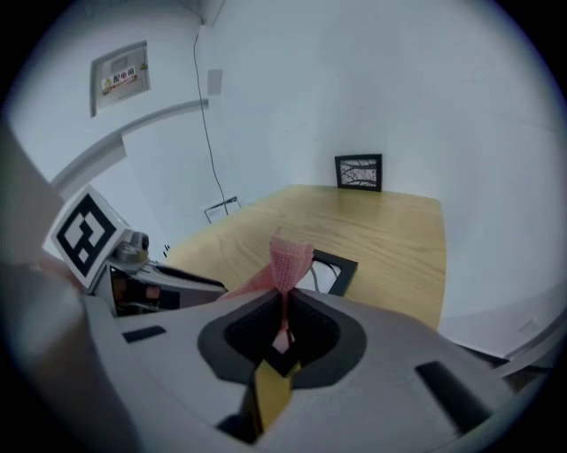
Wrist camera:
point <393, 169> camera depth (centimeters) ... 28
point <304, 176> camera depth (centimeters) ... 55
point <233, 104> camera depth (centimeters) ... 65
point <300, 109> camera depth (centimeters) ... 39
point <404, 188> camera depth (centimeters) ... 28
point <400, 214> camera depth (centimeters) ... 23
